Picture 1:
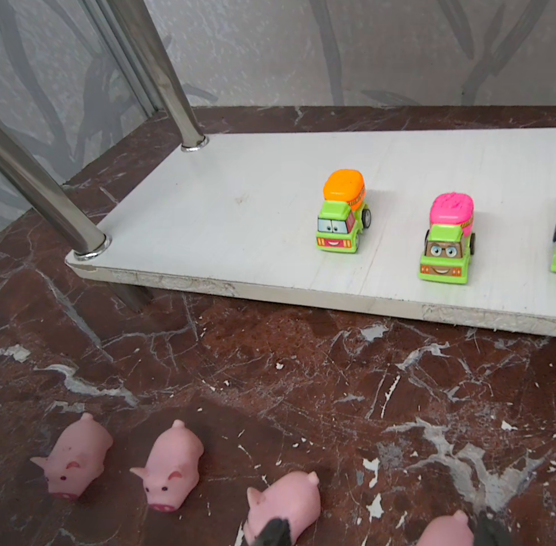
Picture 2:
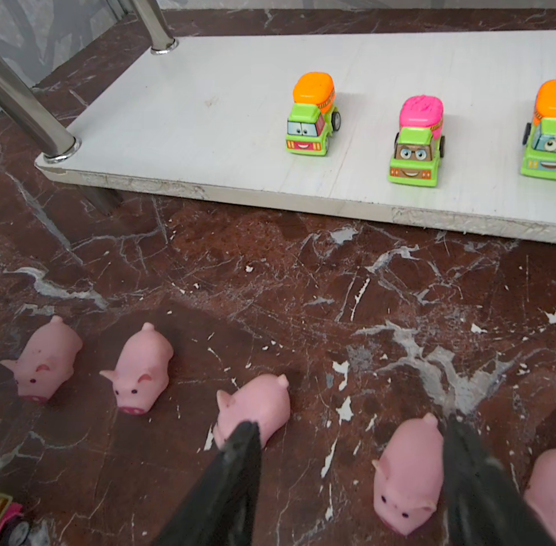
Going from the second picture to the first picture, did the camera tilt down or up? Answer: up
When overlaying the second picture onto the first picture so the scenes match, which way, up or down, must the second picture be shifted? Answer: down
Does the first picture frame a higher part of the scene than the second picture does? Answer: yes
